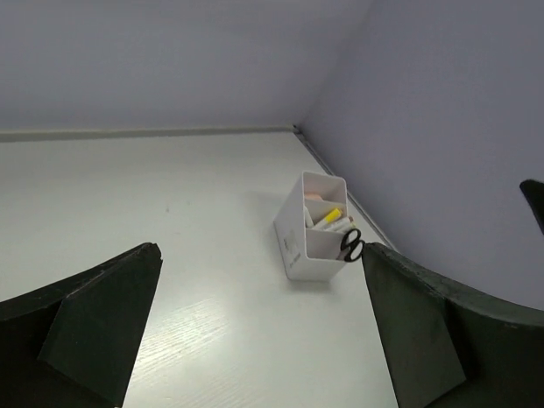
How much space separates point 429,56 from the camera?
73.0cm

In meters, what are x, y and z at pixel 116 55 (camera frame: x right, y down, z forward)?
(-0.270, -0.258, 0.599)

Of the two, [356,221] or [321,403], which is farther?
[356,221]

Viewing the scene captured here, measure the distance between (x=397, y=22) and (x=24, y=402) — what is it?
0.897 metres

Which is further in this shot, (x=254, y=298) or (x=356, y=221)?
(x=356, y=221)

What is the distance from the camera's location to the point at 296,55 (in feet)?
2.753

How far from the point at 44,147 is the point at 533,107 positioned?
867 millimetres

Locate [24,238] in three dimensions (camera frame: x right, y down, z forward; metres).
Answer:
(-0.342, 0.048, 0.469)

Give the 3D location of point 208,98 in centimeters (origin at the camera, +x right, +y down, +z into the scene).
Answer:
(-14.5, -24.2, 79.3)

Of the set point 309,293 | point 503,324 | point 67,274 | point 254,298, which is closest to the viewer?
point 503,324

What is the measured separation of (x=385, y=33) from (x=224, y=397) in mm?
810

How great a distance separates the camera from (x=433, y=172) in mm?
762

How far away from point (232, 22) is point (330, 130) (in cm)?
40.1

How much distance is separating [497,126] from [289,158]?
1.494 ft

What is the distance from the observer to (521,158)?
24.94 inches

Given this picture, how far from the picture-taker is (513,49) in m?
0.620

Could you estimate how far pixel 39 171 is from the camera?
55.5 centimetres

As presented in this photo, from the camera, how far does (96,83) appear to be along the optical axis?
2.022 feet

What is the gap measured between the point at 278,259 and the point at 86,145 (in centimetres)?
41.3

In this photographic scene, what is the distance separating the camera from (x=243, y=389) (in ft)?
1.476

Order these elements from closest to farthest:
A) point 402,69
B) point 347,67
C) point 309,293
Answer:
1. point 309,293
2. point 402,69
3. point 347,67

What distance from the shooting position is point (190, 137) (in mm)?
779

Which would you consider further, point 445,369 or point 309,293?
point 309,293
